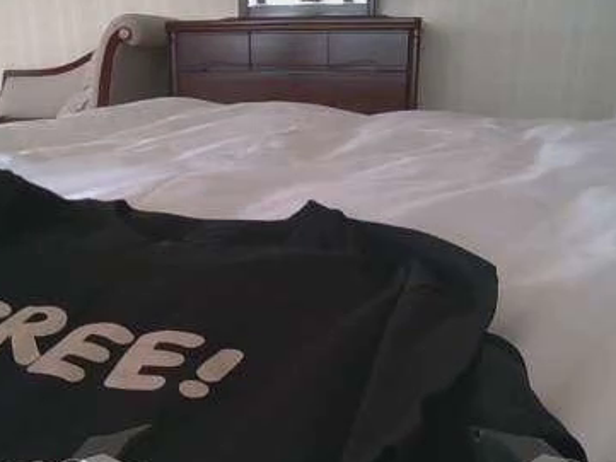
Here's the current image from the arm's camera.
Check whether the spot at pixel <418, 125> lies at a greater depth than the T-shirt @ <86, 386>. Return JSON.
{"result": true}
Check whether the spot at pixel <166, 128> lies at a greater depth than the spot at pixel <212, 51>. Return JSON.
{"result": false}
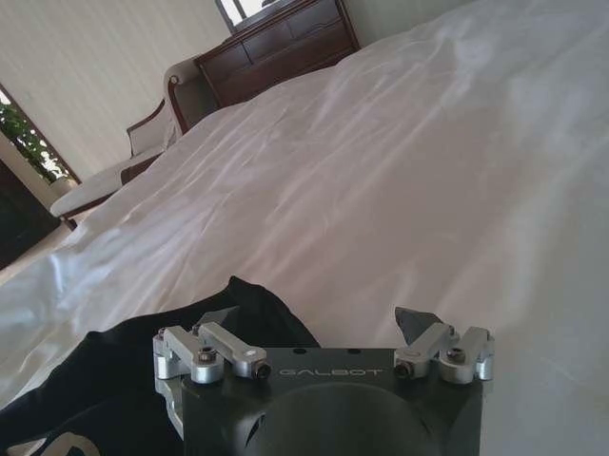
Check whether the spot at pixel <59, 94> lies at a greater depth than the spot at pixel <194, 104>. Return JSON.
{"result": true}
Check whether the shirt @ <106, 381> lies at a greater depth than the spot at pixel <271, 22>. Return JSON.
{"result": false}
